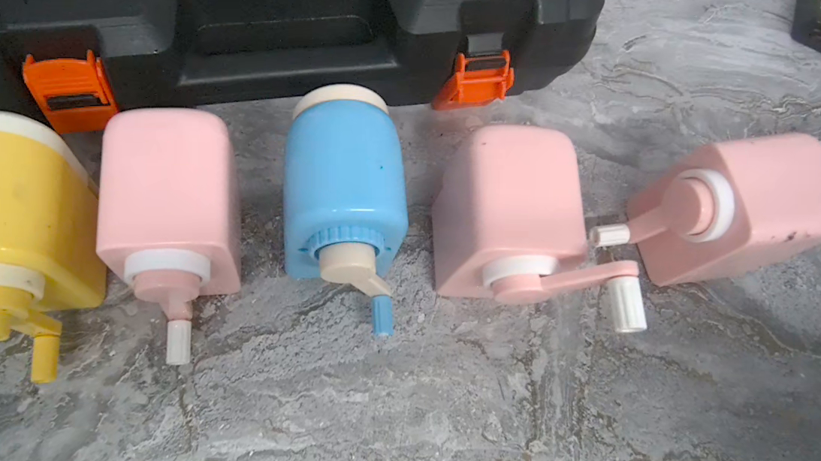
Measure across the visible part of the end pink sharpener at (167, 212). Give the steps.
Real span ~ 11.2 cm
Edge pixels: (165, 109), (170, 364)
Span in pixels = sqrt((170 - 165)**2 + (364 - 109)**2) = 255 px
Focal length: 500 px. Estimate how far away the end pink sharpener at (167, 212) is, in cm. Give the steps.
Depth = focal length * real span / span in pixels = 500 * 11.2 / 255 = 22.0 cm
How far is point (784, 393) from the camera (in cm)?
29.3
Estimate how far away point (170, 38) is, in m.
0.244
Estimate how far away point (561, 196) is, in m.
0.229
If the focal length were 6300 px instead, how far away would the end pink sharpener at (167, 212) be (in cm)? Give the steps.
Depth = focal length * real span / span in pixels = 6300 * 11.2 / 255 = 276.7 cm
